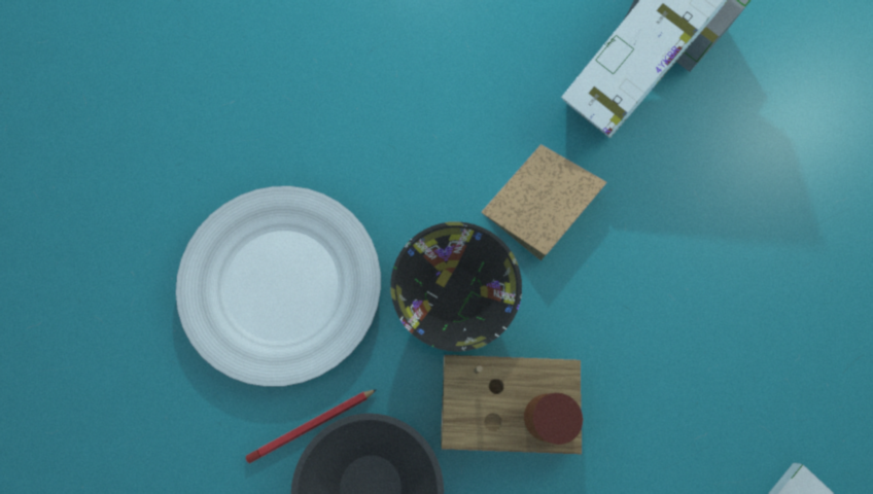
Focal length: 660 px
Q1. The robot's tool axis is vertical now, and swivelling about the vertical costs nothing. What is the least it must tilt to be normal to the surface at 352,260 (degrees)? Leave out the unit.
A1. 15

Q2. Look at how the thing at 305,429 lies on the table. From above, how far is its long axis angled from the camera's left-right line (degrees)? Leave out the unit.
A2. 28

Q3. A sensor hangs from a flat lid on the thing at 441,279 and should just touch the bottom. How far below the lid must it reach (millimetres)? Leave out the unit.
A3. 41

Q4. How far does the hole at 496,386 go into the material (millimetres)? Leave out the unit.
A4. 15

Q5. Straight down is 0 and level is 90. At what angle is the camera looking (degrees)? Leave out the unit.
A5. 14

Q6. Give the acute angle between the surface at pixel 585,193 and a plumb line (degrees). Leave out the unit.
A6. 71

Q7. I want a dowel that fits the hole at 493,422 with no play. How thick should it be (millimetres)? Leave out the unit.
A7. 14

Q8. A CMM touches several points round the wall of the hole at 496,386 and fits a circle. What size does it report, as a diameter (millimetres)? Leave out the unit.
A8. 12

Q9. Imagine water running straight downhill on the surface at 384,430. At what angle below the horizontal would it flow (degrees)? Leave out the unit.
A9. 48

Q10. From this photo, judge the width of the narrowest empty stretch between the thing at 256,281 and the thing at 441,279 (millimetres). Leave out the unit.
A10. 25

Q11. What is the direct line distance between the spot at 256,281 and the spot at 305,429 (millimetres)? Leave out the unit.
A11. 130

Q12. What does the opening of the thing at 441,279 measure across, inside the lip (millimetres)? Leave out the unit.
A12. 97

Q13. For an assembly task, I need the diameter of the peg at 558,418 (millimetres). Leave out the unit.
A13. 36

